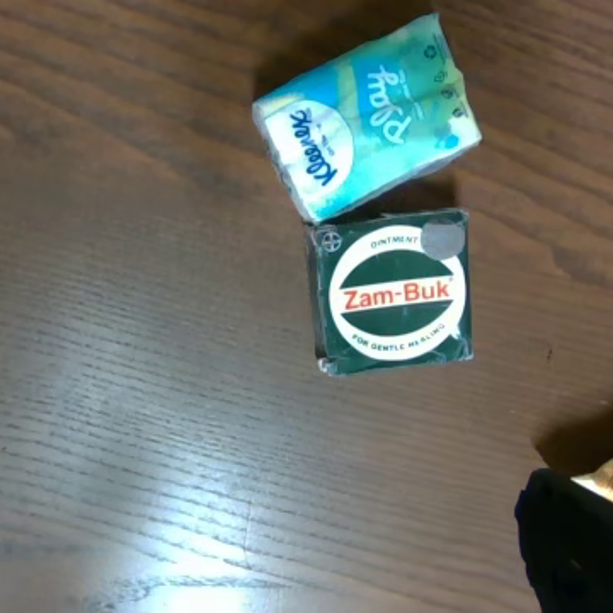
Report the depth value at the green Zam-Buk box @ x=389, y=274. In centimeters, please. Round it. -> Roughly 22 centimeters.
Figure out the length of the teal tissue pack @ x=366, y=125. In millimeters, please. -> 76 millimeters.
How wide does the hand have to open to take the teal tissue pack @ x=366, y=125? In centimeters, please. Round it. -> That'd be about 5 centimeters.
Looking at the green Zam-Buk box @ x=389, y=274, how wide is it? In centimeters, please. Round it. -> About 6 centimeters across.
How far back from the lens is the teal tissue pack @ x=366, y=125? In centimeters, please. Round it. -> About 20 centimeters from the camera.
